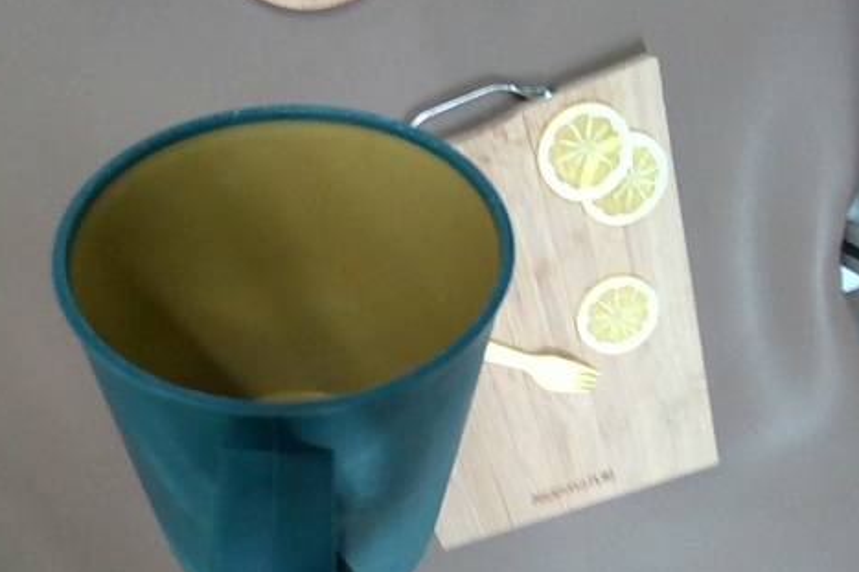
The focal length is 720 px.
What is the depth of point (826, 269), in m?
0.505
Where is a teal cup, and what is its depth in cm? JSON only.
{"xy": [284, 274], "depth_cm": 16.4}
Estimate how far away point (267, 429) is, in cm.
10.3
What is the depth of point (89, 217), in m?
0.124
